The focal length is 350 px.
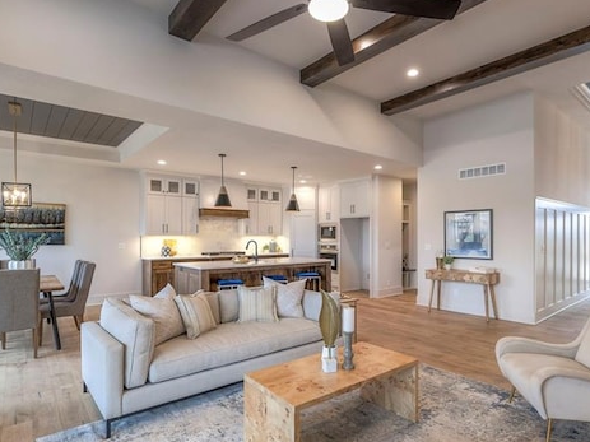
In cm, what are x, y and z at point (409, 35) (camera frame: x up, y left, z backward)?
(185, -115, -344)

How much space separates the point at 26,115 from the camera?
5.38 meters

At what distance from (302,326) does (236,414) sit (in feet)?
3.56

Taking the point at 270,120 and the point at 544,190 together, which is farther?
the point at 544,190

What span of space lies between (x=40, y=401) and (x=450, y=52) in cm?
542

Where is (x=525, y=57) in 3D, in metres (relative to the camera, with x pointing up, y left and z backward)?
(1.93, -2.74, -3.98)

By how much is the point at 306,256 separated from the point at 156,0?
22.1 feet

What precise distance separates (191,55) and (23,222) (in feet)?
16.5

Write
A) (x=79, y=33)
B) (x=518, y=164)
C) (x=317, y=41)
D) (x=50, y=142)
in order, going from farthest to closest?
(x=50, y=142) > (x=518, y=164) > (x=317, y=41) > (x=79, y=33)

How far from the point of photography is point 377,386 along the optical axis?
2771mm

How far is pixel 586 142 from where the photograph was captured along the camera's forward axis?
275 inches

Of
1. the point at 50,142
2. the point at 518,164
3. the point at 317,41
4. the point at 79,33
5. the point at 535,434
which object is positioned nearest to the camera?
the point at 535,434

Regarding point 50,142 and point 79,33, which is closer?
point 79,33

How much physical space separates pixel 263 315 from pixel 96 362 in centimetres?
155

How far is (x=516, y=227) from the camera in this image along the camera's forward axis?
17.1ft

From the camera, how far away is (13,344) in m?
4.66

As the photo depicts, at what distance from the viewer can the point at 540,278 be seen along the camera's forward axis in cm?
523

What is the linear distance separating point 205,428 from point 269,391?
0.79 meters

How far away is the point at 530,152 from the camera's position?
5055mm

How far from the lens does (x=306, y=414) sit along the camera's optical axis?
2.70 metres

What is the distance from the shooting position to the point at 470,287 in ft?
19.1

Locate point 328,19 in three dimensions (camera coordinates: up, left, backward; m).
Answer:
(1.40, -0.24, -2.45)
